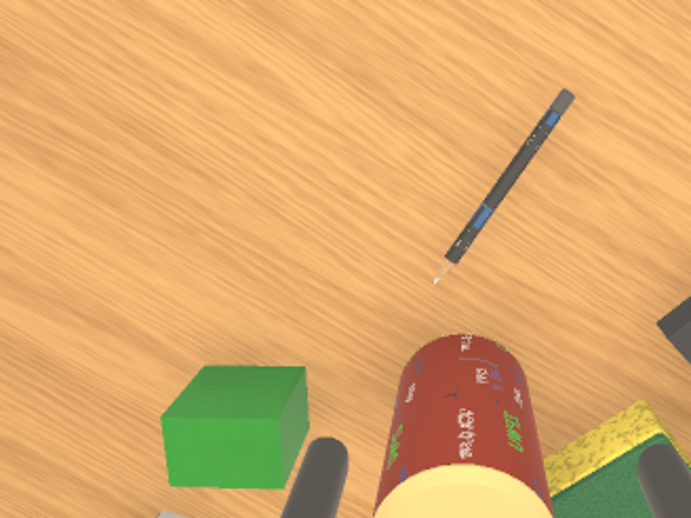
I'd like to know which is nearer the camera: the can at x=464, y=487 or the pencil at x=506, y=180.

The can

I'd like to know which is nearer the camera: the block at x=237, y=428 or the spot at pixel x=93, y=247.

The block at x=237, y=428

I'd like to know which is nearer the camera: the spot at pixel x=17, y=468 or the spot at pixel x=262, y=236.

The spot at pixel x=262, y=236

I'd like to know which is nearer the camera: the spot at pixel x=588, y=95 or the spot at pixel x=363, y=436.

The spot at pixel x=588, y=95

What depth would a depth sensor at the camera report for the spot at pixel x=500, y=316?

325 mm

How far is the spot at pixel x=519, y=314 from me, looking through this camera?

323 mm

